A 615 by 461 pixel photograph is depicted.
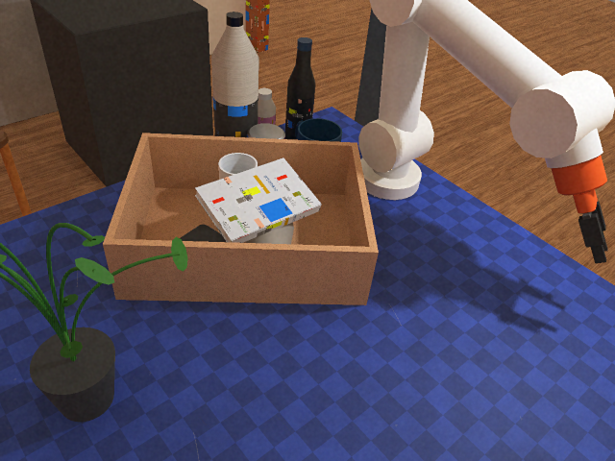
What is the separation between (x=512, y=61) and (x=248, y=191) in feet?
1.478

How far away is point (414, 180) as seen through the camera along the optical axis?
110.1 cm

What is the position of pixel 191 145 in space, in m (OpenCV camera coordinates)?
(-0.215, -0.158, 1.008)

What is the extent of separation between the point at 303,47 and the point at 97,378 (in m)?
0.744

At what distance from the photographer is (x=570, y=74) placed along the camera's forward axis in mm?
797

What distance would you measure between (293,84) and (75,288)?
592mm

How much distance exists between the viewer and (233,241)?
2.739 ft

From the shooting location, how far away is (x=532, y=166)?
2.553 metres

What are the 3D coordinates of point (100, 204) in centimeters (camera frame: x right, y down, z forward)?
(-39.1, -5.0, 102.5)

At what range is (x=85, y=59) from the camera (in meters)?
1.843

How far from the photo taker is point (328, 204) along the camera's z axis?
1072 mm

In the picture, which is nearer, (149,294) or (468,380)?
(468,380)

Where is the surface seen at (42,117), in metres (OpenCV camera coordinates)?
(-1.243, -0.530, 2.546)

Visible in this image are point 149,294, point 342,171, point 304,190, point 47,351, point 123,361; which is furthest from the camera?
point 342,171

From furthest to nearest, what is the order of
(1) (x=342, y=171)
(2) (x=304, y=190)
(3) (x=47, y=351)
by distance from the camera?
(1) (x=342, y=171) → (2) (x=304, y=190) → (3) (x=47, y=351)

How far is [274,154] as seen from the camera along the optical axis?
102.7 cm

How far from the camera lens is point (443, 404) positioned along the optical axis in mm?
760

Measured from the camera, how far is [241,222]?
856mm

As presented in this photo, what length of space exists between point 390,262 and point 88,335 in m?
0.512

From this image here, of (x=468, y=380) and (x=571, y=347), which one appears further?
(x=571, y=347)

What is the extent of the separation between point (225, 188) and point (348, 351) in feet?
1.077

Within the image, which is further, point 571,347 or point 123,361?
point 571,347

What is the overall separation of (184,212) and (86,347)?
386 millimetres
